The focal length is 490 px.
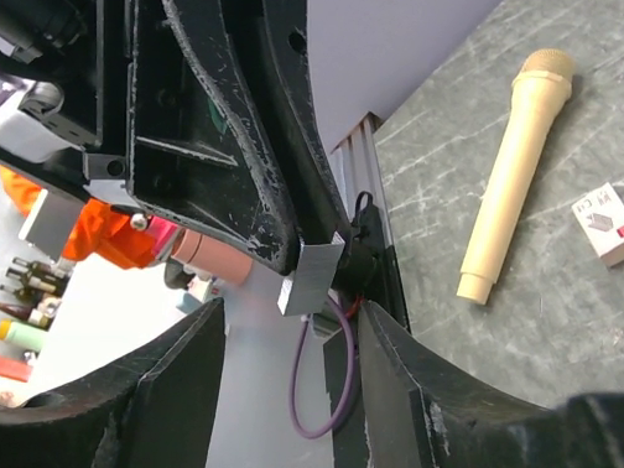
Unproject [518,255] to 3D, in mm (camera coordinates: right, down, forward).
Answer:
(174, 19, 411)

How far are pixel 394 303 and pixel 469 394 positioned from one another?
0.442 metres

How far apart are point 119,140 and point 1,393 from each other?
7.847 ft

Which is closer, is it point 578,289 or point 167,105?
point 167,105

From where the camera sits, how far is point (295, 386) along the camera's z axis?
593 mm

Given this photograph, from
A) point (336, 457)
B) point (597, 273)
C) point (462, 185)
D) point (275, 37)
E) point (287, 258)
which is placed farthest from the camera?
point (462, 185)

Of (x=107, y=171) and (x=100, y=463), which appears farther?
(x=107, y=171)

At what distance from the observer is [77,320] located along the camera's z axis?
216.8 centimetres

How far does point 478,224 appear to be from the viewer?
0.423 meters

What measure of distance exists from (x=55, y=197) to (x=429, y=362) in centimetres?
93.7

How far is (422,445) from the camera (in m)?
0.063

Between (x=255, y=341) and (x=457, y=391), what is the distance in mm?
687

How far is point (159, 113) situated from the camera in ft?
0.558

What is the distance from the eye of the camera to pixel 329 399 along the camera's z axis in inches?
20.72

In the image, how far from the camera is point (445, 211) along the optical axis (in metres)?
0.518

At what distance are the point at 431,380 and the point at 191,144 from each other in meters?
0.115

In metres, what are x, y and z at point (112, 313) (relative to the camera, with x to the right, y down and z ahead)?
(-0.754, 0.302, 1.814)

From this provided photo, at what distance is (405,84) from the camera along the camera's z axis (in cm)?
73.1

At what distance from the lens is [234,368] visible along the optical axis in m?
0.760

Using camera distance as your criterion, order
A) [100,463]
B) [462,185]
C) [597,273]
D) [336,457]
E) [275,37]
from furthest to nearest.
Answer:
1. [462,185]
2. [336,457]
3. [597,273]
4. [275,37]
5. [100,463]

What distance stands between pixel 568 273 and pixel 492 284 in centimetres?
6.2

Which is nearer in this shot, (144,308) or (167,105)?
(167,105)

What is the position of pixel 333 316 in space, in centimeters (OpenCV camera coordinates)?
(2.6, 10.0, 58.7)
